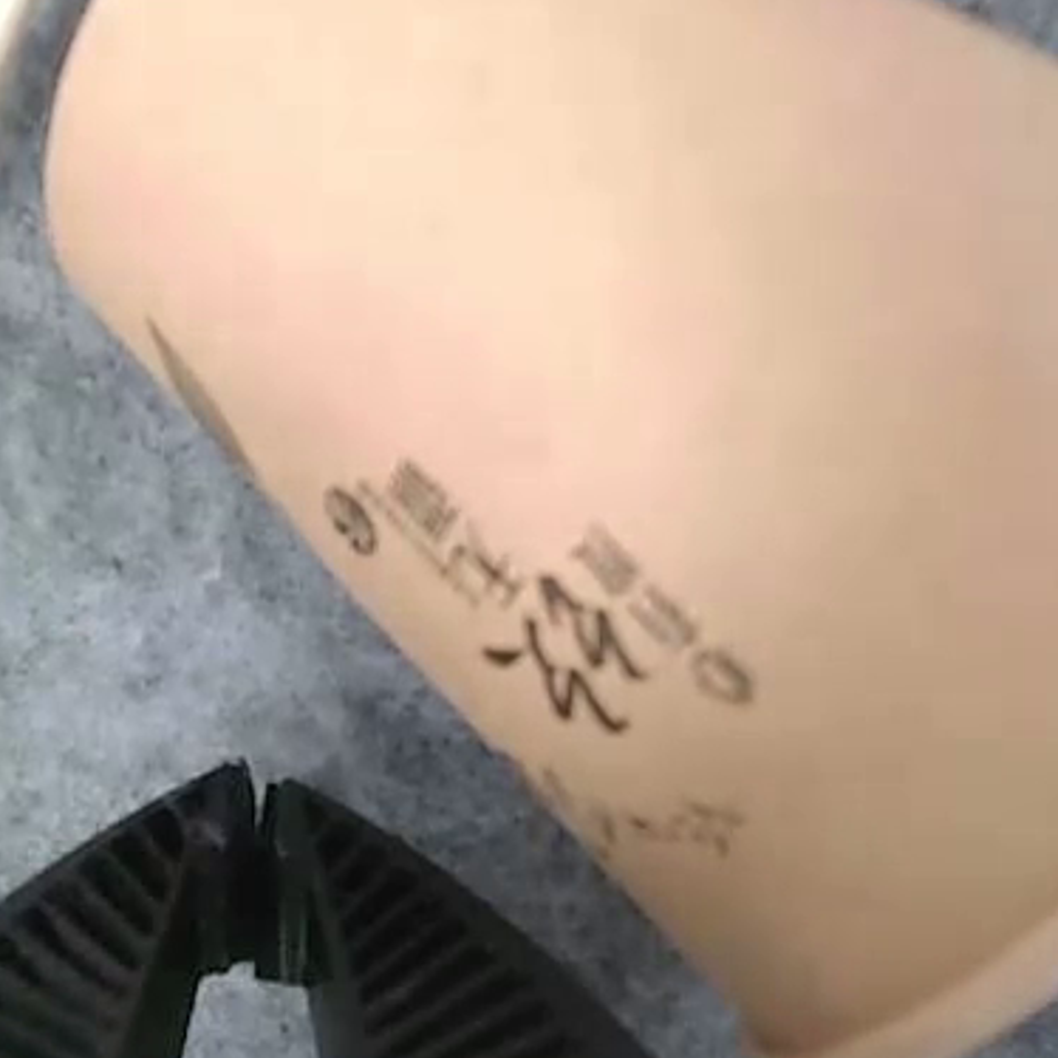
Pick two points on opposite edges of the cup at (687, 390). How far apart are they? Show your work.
Physical span ~ 5.7 cm
Edge pixels: (399, 646), (1057, 62)
Span in the image = sqrt((1057 - 399)**2 + (646 - 62)**2) = 880 px
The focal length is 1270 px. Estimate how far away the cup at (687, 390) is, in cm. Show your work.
Distance from the camera = focal length * physical span / span in the image = 1270 * 5.7 / 880 = 8.2 cm
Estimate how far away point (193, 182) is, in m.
0.092
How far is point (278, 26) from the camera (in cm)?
8.6
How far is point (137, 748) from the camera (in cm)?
13.6
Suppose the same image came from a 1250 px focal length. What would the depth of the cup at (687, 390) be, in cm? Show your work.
Distance from the camera = focal length * physical span / span in the image = 1250 * 5.7 / 880 = 8.1 cm
